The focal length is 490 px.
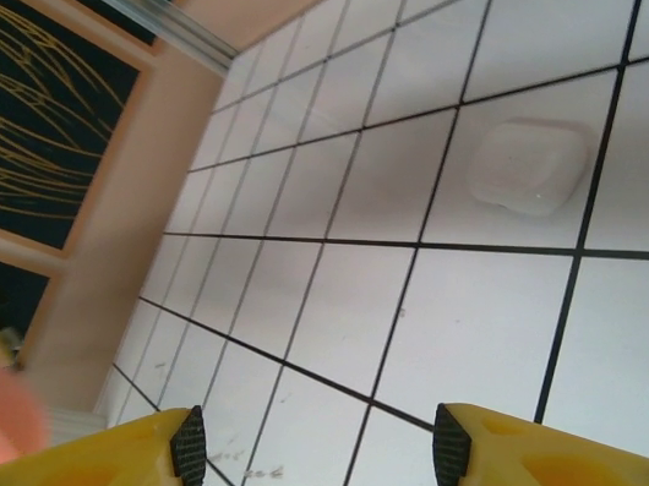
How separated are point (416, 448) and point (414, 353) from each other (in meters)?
0.051

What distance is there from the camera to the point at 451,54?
35.4cm

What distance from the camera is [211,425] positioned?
41.4cm

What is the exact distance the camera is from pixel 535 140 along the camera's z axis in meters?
0.246

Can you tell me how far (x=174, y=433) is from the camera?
0.247 ft

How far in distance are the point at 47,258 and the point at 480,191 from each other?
655 millimetres

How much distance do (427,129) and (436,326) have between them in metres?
0.145

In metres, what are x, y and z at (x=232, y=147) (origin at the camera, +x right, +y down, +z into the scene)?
(-0.120, -0.124, 0.627)

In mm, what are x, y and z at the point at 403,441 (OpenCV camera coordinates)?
(43, 107, 259)

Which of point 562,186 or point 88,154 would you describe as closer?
point 562,186

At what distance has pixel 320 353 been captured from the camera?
340 mm

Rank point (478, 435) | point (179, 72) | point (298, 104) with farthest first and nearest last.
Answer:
point (179, 72), point (298, 104), point (478, 435)

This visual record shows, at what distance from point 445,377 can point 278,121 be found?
1.223 feet

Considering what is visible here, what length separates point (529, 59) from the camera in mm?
295

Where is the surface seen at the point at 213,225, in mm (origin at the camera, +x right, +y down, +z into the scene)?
(-133, -20, 576)

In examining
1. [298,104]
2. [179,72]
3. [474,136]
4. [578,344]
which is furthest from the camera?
[179,72]

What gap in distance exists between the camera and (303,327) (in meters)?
0.366

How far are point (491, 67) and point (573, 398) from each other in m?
0.211

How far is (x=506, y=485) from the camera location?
0.200 ft

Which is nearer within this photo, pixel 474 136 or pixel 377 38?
pixel 474 136

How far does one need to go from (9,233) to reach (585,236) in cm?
71.7

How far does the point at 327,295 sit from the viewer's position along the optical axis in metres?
0.359

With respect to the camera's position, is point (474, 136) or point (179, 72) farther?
point (179, 72)
